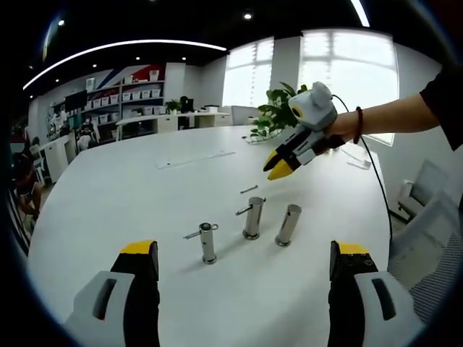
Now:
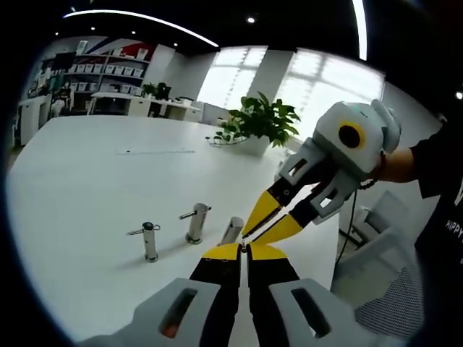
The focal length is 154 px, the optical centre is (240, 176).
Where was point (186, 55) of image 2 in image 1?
[198, 65]
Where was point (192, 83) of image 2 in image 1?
[213, 90]
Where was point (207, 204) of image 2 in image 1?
[260, 196]
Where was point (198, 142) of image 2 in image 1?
[236, 143]
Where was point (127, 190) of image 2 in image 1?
[175, 199]
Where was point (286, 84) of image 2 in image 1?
[304, 69]
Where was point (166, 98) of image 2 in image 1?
[192, 110]
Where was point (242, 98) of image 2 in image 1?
[267, 92]
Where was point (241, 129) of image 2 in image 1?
[275, 122]
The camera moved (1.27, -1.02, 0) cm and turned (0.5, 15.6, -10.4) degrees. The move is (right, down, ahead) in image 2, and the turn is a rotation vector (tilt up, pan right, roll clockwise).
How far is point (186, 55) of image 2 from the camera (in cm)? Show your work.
In image 1: (198, 65)
Lens distortion: too large to triangulate
Estimated depth ≈ 409.3 cm
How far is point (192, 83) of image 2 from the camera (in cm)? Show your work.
In image 1: (213, 90)
Lens distortion: too large to triangulate
Estimated depth ≈ 412.0 cm
